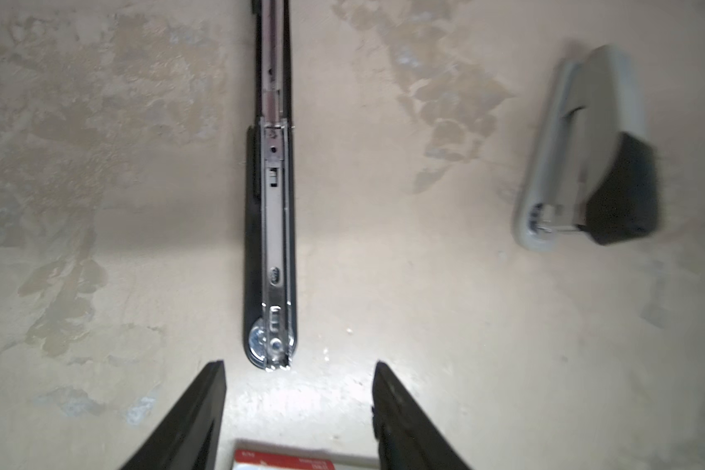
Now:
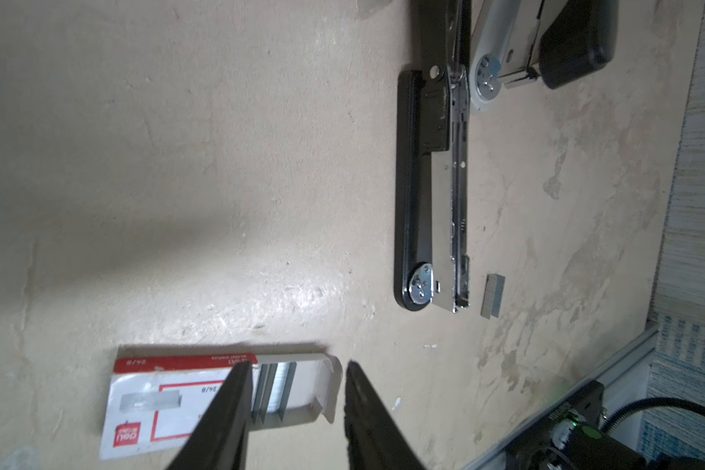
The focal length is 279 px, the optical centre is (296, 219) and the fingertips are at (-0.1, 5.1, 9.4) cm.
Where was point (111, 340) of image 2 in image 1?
[233, 433]
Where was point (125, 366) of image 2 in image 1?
[241, 456]
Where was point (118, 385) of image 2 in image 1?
out of view
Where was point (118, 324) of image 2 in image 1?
[237, 422]
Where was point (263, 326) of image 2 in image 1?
[340, 437]
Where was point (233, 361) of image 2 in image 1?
[316, 466]
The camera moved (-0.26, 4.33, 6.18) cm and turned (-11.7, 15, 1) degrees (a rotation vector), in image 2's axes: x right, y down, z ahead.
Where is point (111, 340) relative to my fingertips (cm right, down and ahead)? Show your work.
In image 1: (233, 433)
Lens distortion: small
Without the rotation = (233, 433) rotated by (11.7, -15, -1) degrees = (167, 369)
Parallax in x = 167 - 111 = 56 px
Pixels from centre = 167 - 296 = -129 px
Depth = (focal length * move right - pixels from centre * move ahead) / parallax = (279 * (-0.26) - (-129) * 6.18) / 56 = (-72.54 - (-797.22)) / 56 = 724.68 / 56 = 12.9 cm
Right of the camera ≈ -8.5 cm
Down from the camera ≈ 5.3 cm
From the fingertips = (right, down, depth) - fingertips = (-8.5, 5.3, 12.9) - (-0.1, 5.1, 9.4) = (-8.4, 0.2, 3.5) cm
Would the fingertips close on that exact spot? no
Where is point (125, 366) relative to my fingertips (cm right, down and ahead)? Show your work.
In image 1: (241, 456)
Lens distortion: small
Without the rotation = (241, 456) rotated by (11.7, -15, -1) degrees = (177, 387)
Parallax in x = 177 - 125 = 52 px
Pixels from centre = 177 - 296 = -119 px
Depth = (focal length * move right - pixels from centre * move ahead) / parallax = (279 * (-0.26) - (-119) * 6.18) / 52 = (-72.54 - (-735.42)) / 52 = 662.88 / 52 = 12.7 cm
Right of the camera ≈ -7.8 cm
Down from the camera ≈ 6.3 cm
From the fingertips = (right, down, depth) - fingertips = (-7.8, 6.3, 12.7) - (-0.1, 5.1, 9.4) = (-7.7, 1.2, 3.3) cm
Would the fingertips close on that exact spot? no
